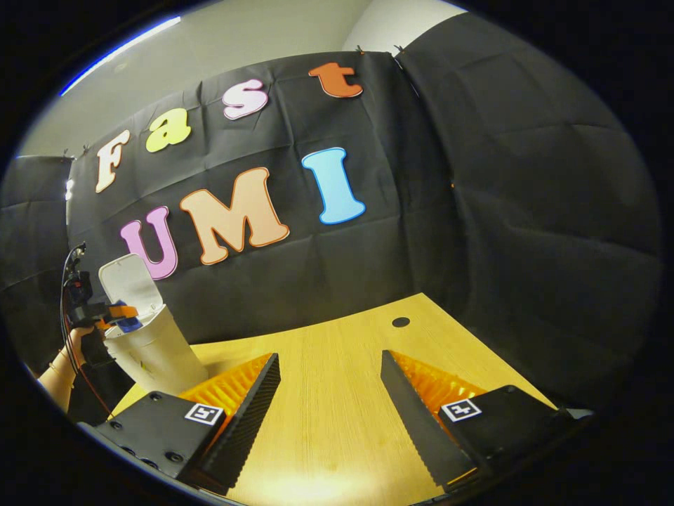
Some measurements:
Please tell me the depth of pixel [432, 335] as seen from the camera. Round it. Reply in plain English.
Its depth is about 22 in.
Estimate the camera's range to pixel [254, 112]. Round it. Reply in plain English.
Looks like 30 in.
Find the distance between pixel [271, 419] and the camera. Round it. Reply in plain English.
Somewhere near 14 in.
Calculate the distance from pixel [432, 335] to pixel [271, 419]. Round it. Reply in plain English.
About 18 in apart.
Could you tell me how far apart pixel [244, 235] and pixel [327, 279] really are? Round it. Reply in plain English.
About 14 in, straight-line.
